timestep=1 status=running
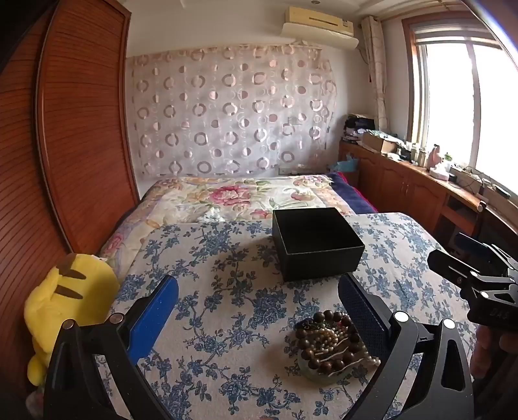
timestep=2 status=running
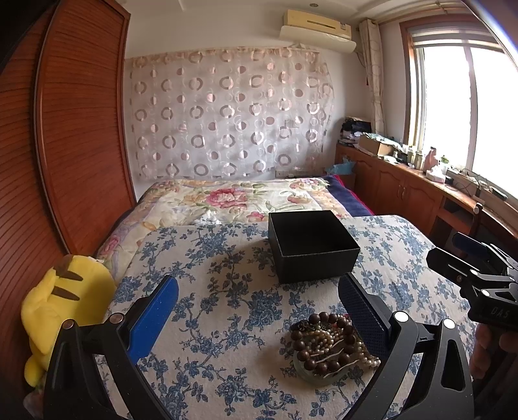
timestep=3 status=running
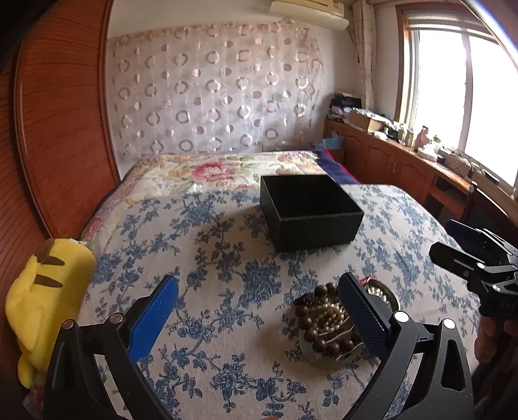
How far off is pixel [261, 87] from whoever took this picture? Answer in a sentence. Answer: Looking through the camera, pixel [261, 87] is about 1.74 m away.
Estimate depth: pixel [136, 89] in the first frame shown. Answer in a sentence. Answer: Measured from the camera, pixel [136, 89] in the first frame shown is 1.50 m away.
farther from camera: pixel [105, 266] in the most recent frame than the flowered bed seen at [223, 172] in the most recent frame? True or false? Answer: False.
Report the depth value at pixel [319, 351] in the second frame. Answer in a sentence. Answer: The distance from the camera to pixel [319, 351] in the second frame comes out to 0.18 m.
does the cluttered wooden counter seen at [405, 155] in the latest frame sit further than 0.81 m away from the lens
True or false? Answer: True.
